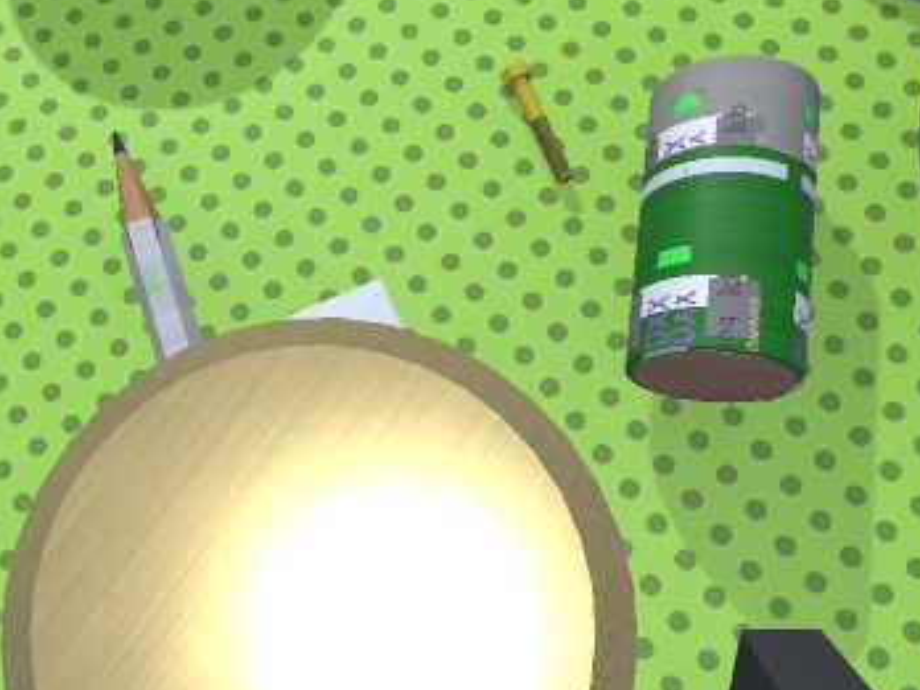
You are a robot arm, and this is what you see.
Camera-to-bolt near 537,120 range? Answer: The bolt near 537,120 lies at roughly 23.6 cm from the camera.
Shift needed to aim at the bolt near 537,120, excluding any forward motion? Answer: Centering the claw on the bolt near 537,120 means moving it 5.9 cm right and 3.3 cm up.
Checking alignment with the battery near 725,231: does the arm go left or right? Answer: Relative to my fingers, the battery near 725,231 is on my right.
What's the distance between the gripper's fingertips and the pencil near 154,263? Answer: The pencil near 154,263 is located 13.8 cm from the end effector's fingertips.
To reach the can near 318,641, how far do I go left or right, up or down, forward or back? Answer: The displacement from the fingertips to the can near 318,641 in the end-effector frame is 1.0 cm right, 1.7 cm up and 1.8 cm back.
